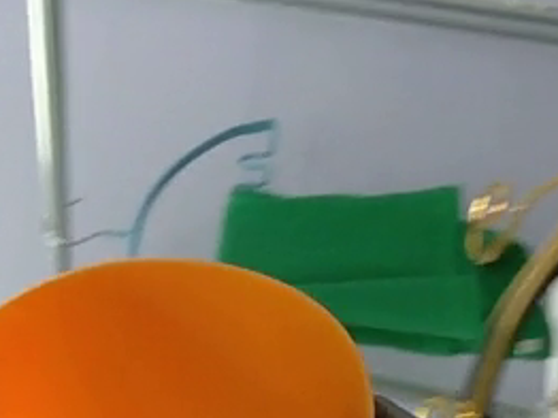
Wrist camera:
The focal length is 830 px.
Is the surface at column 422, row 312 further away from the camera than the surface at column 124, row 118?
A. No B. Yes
A.
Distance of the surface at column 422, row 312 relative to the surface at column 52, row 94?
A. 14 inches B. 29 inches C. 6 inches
A.
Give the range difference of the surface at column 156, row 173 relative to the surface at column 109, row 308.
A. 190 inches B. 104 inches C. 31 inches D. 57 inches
C.
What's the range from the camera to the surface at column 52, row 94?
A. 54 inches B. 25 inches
B.
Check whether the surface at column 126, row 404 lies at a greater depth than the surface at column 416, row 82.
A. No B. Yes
A.
